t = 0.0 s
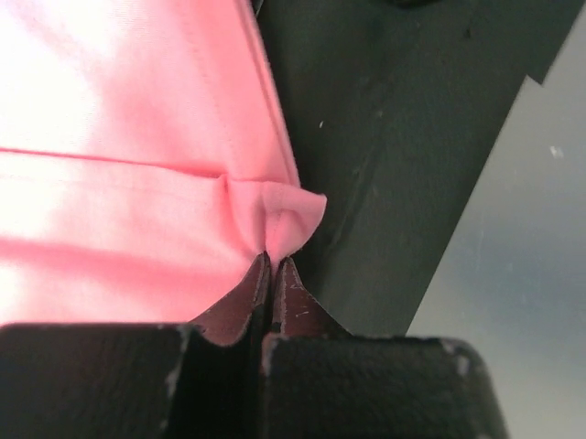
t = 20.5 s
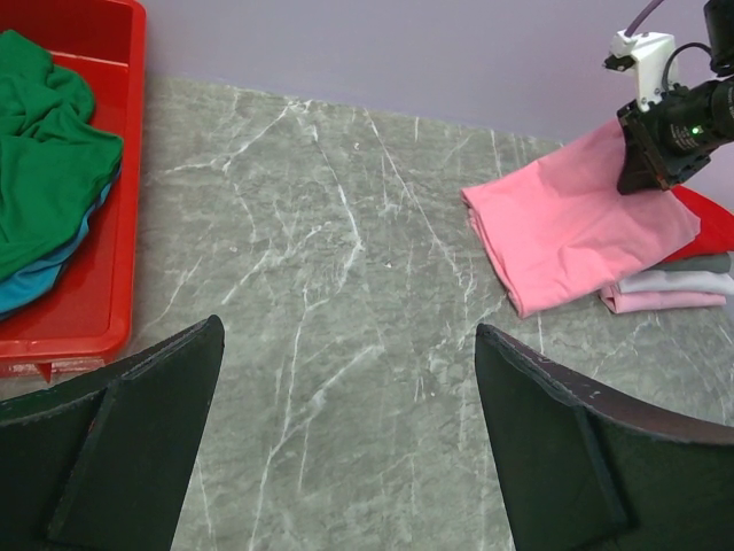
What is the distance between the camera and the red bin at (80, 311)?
15.2 in

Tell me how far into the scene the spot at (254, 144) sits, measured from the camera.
22.3 in

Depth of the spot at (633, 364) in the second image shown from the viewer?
23.2 in

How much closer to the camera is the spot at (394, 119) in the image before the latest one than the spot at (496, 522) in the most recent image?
10.3 in

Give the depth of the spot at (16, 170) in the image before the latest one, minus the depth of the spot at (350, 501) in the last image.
-9.5 in

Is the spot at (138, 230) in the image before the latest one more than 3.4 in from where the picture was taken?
yep

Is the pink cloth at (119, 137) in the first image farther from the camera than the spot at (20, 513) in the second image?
yep

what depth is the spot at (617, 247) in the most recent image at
22.1 in

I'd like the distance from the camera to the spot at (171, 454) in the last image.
4.4 in

